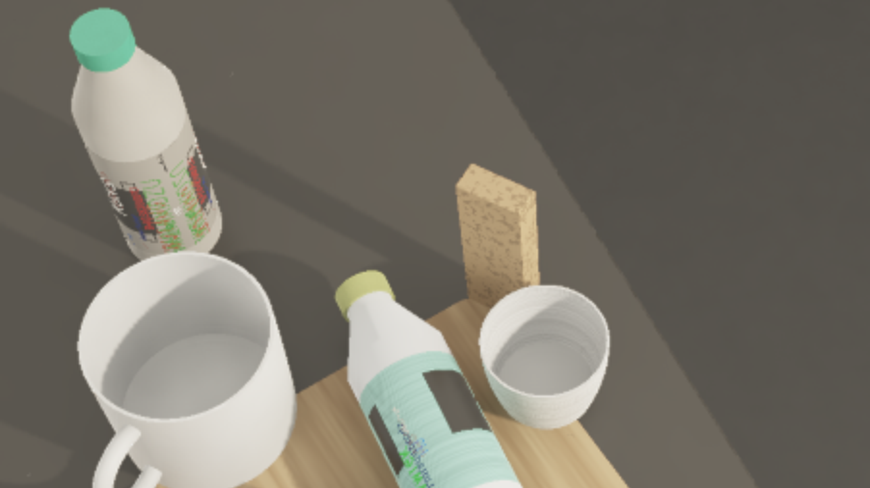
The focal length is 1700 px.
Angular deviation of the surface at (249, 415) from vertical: 1 deg
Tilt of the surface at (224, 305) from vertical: 1 deg
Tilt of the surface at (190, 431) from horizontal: 90 deg
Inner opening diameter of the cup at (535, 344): 6.5 cm
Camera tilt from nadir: 33 deg
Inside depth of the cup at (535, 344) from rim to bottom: 4.8 cm
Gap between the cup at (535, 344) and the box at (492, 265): 0.6 cm
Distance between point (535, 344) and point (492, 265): 5.6 cm
